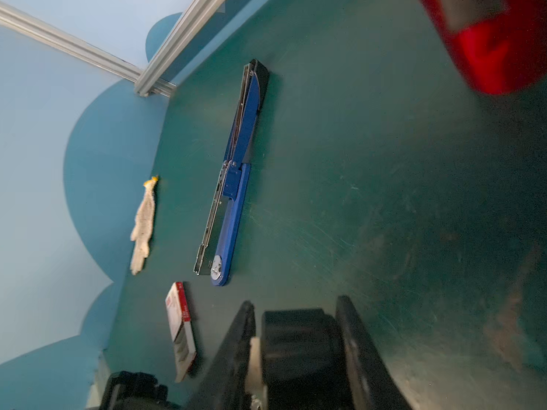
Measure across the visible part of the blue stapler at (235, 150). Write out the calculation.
Physical size ≈ 27.6 cm
Opposite edges: (210, 275), (255, 59)
Size in the image = √((255 − 210)² + (275 − 59)²) = 221 px
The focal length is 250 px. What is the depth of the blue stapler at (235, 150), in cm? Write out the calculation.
Distance from the camera = focal length × physical size ÷ size in the image = 250 × 27.6 ÷ 221 = 31.2 cm
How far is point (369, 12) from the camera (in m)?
0.245
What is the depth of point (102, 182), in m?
0.694
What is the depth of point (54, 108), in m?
0.640
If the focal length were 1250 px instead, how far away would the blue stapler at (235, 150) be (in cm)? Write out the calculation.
Distance from the camera = focal length × physical size ÷ size in the image = 1250 × 27.6 ÷ 221 = 156.1 cm
